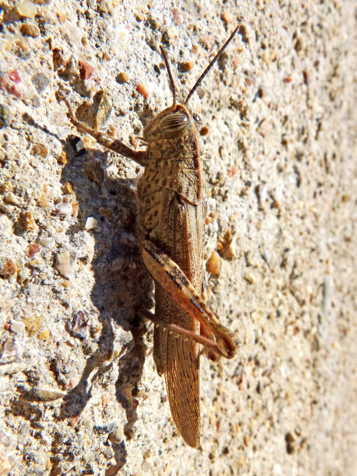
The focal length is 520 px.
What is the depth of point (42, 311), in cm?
7.8
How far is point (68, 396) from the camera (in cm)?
8.1
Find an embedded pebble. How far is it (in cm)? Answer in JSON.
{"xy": [103, 110], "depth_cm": 9.0}
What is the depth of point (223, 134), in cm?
11.1
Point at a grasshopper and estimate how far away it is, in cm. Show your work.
Pixel: (176, 251)
Edge pixels: (161, 48), (196, 445)
Size in the image = √((196 − 161)² + (445 − 48)²) = 399 px
True size ≈ 7.0 cm
Distance from the camera = focal length × true size ÷ size in the image = 520 × 7.0 ÷ 399 = 9.1 cm
